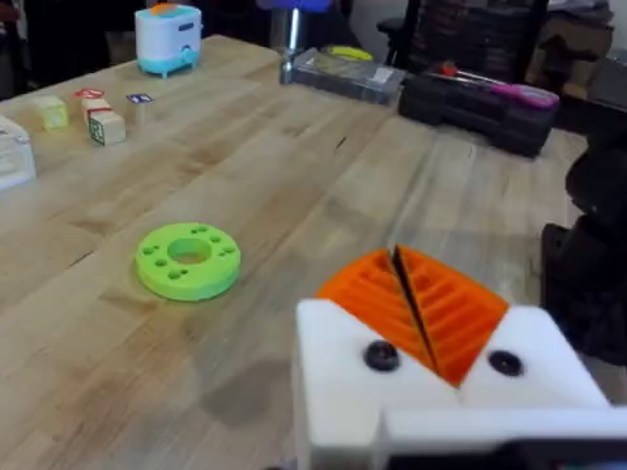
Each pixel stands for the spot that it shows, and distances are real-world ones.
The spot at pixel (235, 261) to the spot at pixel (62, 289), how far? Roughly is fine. 6 inches.
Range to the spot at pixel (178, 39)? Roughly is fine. 30 inches.
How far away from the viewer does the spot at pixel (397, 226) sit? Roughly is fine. 21 inches.
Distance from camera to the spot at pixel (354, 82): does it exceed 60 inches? No.
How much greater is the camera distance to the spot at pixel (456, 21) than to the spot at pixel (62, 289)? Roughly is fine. 46 inches.
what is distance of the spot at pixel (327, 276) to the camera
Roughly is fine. 17 inches.
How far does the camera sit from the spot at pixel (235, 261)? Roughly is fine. 16 inches.
